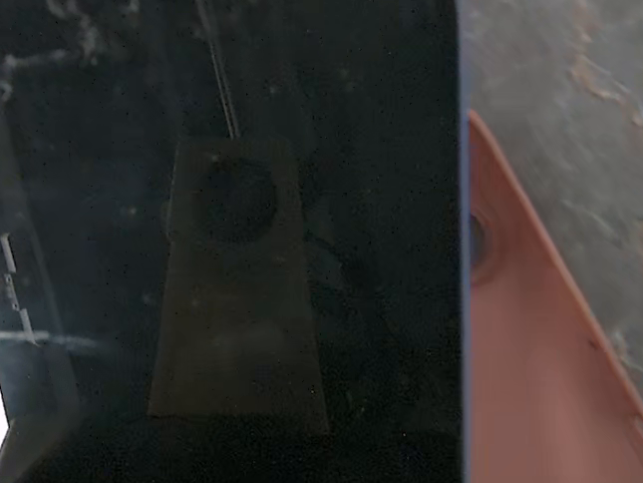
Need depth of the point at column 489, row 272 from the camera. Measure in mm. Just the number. 175
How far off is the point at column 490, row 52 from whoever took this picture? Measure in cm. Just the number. 17.9
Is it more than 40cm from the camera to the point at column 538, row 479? No
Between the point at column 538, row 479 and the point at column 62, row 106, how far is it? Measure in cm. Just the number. 14.5
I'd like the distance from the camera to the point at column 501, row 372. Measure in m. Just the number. 0.176
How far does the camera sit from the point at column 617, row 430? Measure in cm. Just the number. 18.1
